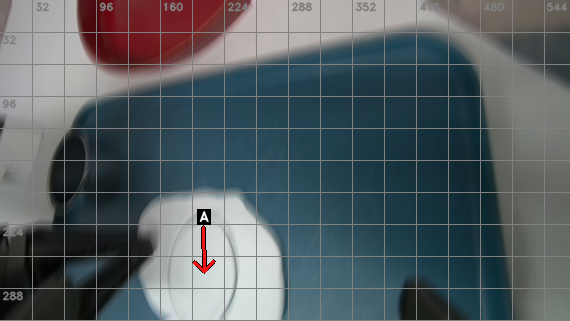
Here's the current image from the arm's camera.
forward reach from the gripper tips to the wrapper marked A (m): 0.087
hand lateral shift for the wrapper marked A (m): left by 0.035
